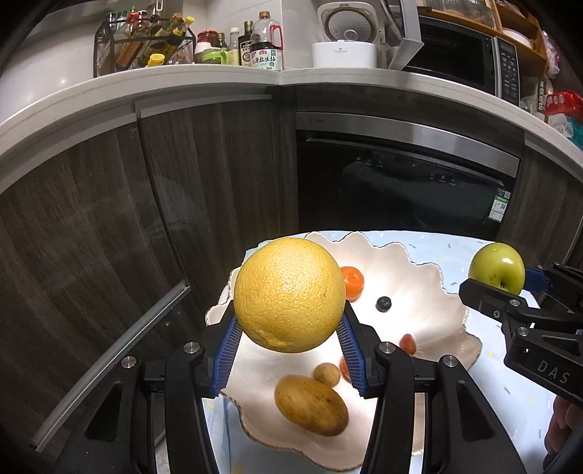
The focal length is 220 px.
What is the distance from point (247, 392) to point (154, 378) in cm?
12.9

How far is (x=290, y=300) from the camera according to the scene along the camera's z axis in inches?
3.42

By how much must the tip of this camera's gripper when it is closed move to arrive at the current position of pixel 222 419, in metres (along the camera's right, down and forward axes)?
(-0.065, 0.134, 0.036)

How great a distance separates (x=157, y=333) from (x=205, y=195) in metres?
0.289

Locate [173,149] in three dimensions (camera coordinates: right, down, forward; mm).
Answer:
(-186, -160, 305)

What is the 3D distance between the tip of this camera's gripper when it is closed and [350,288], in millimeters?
161

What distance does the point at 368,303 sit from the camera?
0.924 ft

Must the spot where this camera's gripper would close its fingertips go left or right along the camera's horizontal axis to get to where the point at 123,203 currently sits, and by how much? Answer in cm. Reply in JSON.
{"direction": "left", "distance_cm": 23.9}

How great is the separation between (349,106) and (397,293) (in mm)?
424

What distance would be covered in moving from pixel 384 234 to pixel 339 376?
306 mm

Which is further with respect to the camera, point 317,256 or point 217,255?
point 217,255

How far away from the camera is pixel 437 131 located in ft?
1.179

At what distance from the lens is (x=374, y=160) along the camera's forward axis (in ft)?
1.582

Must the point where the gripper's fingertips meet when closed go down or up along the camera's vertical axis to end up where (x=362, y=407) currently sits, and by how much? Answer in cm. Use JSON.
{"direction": "down", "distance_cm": 12.3}

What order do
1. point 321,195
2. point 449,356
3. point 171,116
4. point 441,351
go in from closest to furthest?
point 449,356
point 441,351
point 171,116
point 321,195

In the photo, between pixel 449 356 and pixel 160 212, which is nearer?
pixel 449 356

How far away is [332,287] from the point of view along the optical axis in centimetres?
9.5

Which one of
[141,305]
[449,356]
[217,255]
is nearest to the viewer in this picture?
[449,356]

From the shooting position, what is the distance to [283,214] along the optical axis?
0.697 meters

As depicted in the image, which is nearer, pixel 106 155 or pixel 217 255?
pixel 106 155

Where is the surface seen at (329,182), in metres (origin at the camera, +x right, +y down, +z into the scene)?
(0.109, -0.176, 0.578)

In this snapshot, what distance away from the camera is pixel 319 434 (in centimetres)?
13.4

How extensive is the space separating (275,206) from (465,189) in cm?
52.1

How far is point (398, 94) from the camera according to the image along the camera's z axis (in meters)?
0.362

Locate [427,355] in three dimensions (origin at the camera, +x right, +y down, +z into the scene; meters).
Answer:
(0.161, 0.124, 0.202)

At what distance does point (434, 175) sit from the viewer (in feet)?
1.381

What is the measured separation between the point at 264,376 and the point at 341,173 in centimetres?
50.0
